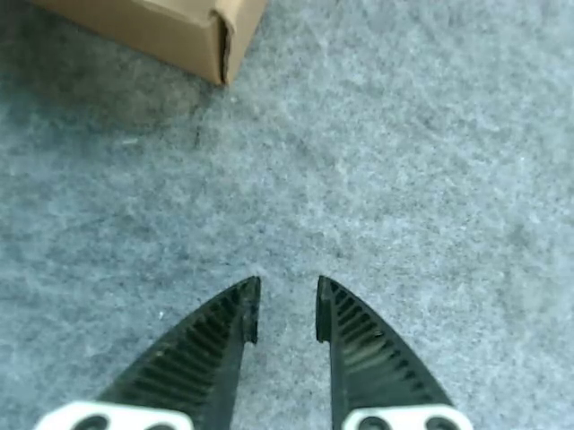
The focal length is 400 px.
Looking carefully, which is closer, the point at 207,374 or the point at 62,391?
the point at 207,374

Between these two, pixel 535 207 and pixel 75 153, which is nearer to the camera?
pixel 75 153

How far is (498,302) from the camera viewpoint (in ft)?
0.473

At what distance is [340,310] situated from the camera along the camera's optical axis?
0.365 ft

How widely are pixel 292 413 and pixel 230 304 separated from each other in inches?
1.93

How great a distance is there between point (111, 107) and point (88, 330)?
7.1cm

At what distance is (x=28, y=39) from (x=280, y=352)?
0.428 feet

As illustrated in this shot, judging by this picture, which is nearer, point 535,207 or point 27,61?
point 27,61

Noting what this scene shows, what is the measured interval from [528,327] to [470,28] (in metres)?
0.113

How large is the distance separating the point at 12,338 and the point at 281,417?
85mm

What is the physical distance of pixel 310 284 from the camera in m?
0.135

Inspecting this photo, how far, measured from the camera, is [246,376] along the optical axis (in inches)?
5.11

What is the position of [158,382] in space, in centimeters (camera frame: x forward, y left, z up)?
(8.1, 2.8, -3.3)

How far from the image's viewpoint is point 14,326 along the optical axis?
4.76 inches

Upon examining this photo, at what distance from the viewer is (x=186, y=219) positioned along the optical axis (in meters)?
0.131

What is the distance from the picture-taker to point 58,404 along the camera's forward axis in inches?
4.75

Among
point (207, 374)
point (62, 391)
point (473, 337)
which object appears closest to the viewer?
point (207, 374)

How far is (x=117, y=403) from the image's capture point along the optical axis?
7.5 centimetres

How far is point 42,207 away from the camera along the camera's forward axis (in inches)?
4.94

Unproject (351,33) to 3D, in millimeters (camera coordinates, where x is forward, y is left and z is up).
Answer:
(146, -19, 66)

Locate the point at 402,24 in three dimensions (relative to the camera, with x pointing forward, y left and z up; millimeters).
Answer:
(150, -39, 71)

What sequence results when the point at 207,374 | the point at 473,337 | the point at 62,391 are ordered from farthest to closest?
the point at 473,337 > the point at 62,391 > the point at 207,374
